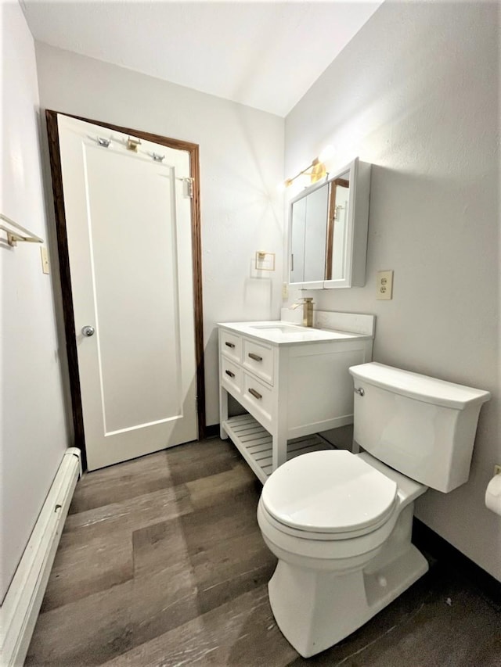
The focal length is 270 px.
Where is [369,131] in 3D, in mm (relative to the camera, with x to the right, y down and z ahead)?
(585, -996, 1309)

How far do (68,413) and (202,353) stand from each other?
872 mm

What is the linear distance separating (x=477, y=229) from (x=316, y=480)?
1.02 m

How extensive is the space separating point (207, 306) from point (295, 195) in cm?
99

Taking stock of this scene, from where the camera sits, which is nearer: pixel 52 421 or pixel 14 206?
pixel 14 206

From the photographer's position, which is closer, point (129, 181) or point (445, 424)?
point (445, 424)

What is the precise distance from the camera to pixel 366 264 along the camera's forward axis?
4.49ft

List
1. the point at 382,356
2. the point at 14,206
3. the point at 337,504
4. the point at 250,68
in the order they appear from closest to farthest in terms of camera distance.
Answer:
the point at 337,504 → the point at 14,206 → the point at 382,356 → the point at 250,68

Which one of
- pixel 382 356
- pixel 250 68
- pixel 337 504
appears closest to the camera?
pixel 337 504

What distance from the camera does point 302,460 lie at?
0.99 metres

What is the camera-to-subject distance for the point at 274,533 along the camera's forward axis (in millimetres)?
771

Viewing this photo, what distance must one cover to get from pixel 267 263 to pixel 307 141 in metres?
0.82

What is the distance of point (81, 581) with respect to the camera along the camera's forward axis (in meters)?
1.00

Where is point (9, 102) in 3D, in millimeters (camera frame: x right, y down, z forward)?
(-933, -893, 1025)

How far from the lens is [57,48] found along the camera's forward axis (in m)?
1.40

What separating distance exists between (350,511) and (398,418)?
0.39 metres

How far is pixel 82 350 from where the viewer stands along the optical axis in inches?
60.8

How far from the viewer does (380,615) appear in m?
0.90

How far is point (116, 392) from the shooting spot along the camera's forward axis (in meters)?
1.66

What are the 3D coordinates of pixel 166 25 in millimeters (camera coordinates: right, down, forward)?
(-413, -1515, 1303)

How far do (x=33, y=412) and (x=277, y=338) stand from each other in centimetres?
107

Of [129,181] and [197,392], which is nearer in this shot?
[129,181]

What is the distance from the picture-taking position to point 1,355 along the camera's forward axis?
0.85 metres
